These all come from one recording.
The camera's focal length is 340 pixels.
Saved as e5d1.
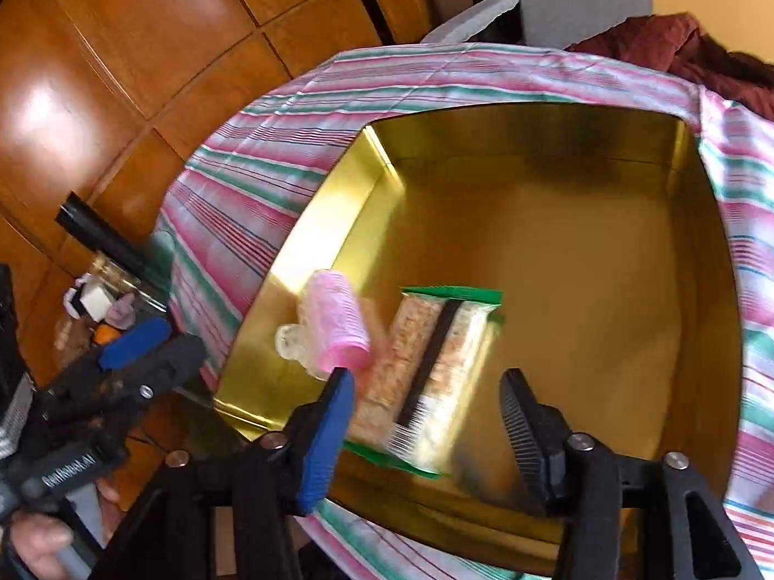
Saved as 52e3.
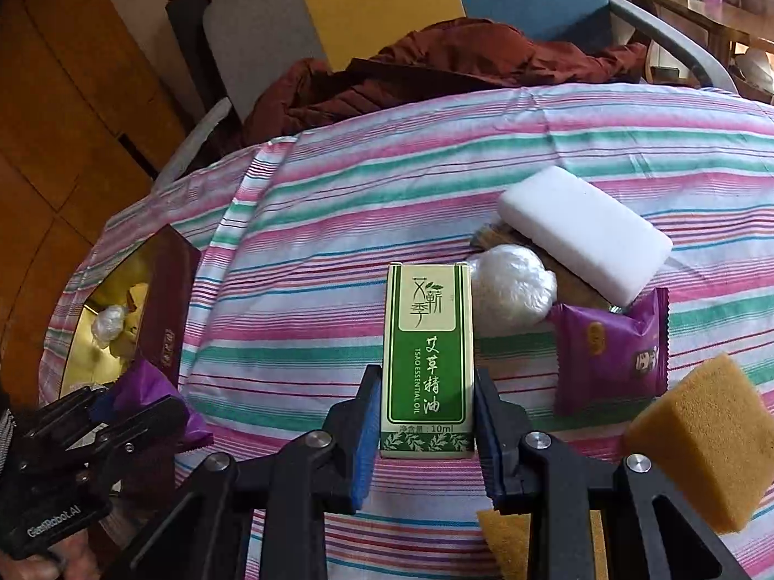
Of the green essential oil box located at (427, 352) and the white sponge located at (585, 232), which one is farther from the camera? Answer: the white sponge
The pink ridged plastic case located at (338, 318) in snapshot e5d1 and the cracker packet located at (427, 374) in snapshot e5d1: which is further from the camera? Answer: the pink ridged plastic case
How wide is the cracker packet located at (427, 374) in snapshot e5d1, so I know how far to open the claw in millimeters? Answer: roughly 46 mm
